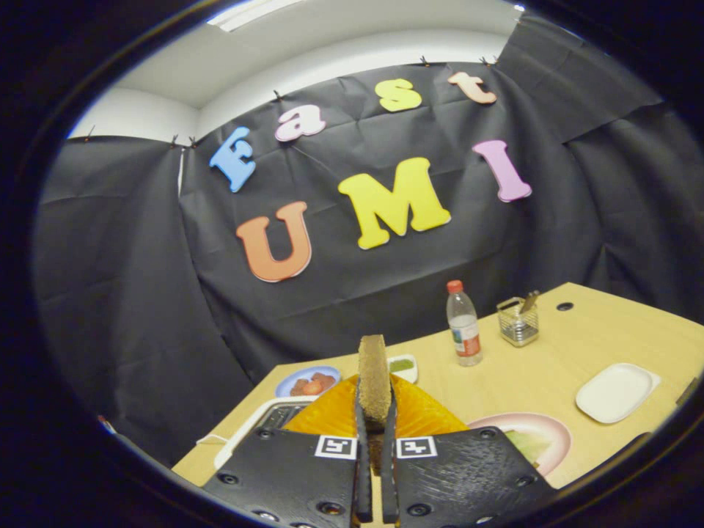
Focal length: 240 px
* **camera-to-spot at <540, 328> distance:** 44 cm
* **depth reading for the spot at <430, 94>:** 76 cm
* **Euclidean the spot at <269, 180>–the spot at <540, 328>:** 113 cm
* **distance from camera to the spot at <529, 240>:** 75 cm
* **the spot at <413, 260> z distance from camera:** 83 cm
